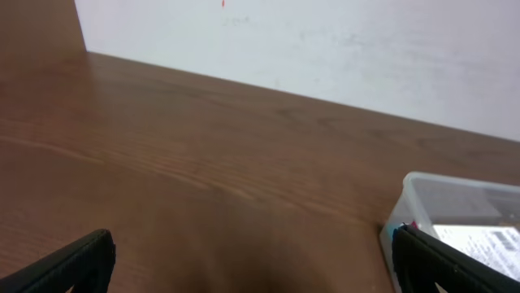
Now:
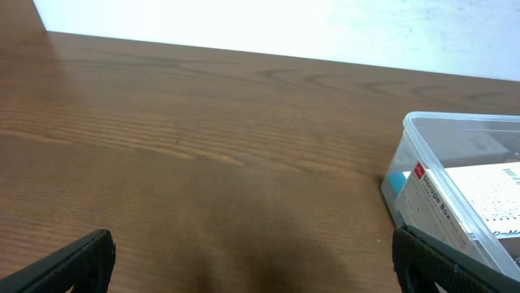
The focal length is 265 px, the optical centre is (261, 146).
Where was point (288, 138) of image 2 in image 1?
[298, 178]
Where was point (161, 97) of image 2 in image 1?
[184, 126]
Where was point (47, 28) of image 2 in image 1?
[88, 48]
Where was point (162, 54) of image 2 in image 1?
[188, 83]
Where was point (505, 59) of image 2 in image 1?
[509, 121]
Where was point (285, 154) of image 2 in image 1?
[294, 193]
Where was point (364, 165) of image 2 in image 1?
[366, 212]
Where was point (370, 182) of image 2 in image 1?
[370, 229]
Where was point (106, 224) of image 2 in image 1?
[127, 243]
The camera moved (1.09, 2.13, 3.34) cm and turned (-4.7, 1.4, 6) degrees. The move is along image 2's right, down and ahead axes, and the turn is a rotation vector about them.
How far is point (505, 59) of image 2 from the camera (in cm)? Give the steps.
In image 1: (509, 121)
Lens distortion: small
With the camera's turn undone = (509, 121) rotated by (4.7, -1.4, -6) degrees = (496, 74)
Shift in y = 74 - 59 = 15 px
Pixels from centre = 74 - 146 = -72 px
Depth = (focal length × move down - pixels from centre × move ahead) / shift = (265 × 2.13 - (-72) × 3.34) / 15 = (564.45 - (-240.48)) / 15 = 804.93 / 15 = 53.7 cm
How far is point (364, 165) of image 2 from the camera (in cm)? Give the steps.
In image 1: (366, 212)
Lens distortion: small
With the camera's turn undone = (366, 212) rotated by (4.7, -1.4, -6) degrees = (362, 178)
Shift in y = 178 - 165 = 13 px
Pixels from centre = 178 - 146 = 32 px
Depth = (focal length × move down - pixels from centre × move ahead) / shift = (265 × 2.13 - 32 × 3.34) / 13 = (564.45 - 106.88) / 13 = 457.57 / 13 = 35.2 cm
